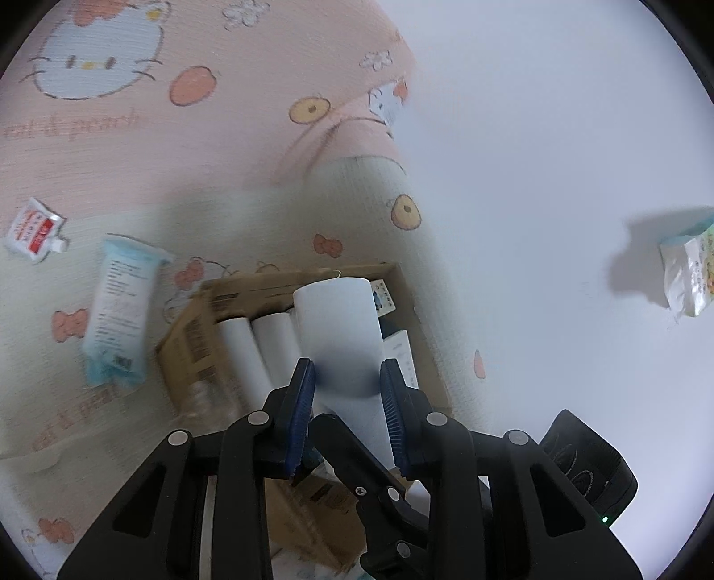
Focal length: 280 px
viewer distance to the surface at column 291, row 223	47.6 centimeters
measured depth of the surface at column 463, row 372	38.8 centimeters
the surface at column 216, row 220 distance from viewpoint	39.2 centimeters
Distance (the surface at column 505, row 95, the surface at column 291, row 223)	51.0 centimeters
lens-to-surface at column 535, row 147 distance	38.3 centimeters
the surface at column 216, row 220 ↔ the surface at column 566, row 277 distance	62.7 centimeters
